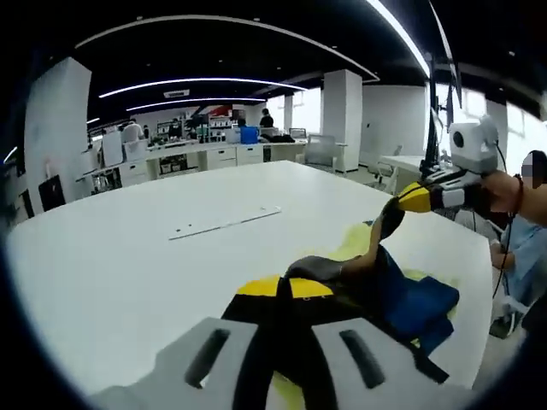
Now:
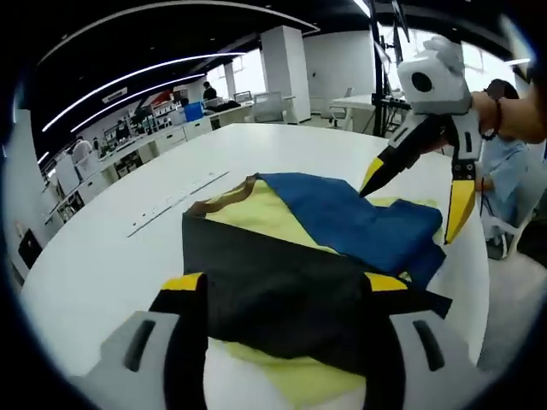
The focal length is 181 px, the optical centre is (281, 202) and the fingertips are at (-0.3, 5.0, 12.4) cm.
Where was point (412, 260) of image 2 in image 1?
[425, 330]
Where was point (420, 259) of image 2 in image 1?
[432, 330]
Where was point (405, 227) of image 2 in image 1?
[427, 301]
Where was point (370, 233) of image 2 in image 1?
[397, 301]
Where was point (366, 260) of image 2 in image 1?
[389, 323]
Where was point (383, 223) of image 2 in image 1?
[411, 294]
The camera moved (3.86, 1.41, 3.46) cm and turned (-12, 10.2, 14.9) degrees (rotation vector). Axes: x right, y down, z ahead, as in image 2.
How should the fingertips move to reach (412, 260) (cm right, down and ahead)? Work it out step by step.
Same point in image 1: (425, 330)
Lens distortion: too large to triangulate
Estimated depth: about 14.6 cm
Right of the camera: about 13.7 cm
Down from the camera: about 6.1 cm
From the fingertips = (right, down, depth) - fingertips = (13.7, 6.1, 14.6) - (-0.3, 5.0, 12.4) = (14.0, 1.1, 2.2) cm
Between the fingers? no
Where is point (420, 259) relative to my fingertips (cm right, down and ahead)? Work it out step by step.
Same point in image 1: (432, 330)
Lens distortion: too large to triangulate
Estimated depth: about 15.1 cm
Right of the camera: about 15.4 cm
Down from the camera: about 6.4 cm
From the fingertips = (right, down, depth) - fingertips = (15.4, 6.4, 15.1) - (-0.3, 5.0, 12.4) = (15.7, 1.4, 2.7) cm
Between the fingers? no
